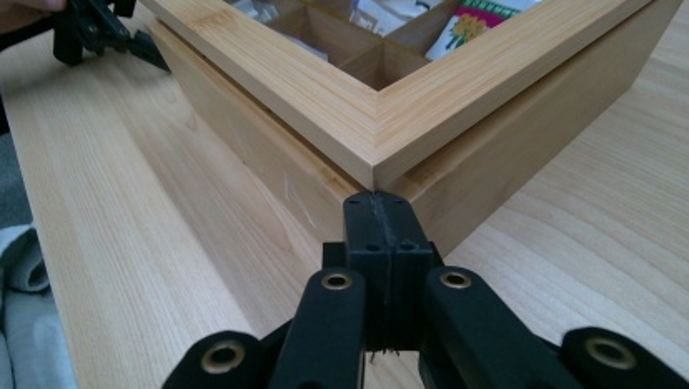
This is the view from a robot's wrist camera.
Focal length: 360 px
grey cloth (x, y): 19,320
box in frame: Yes
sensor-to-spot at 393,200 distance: 97 mm
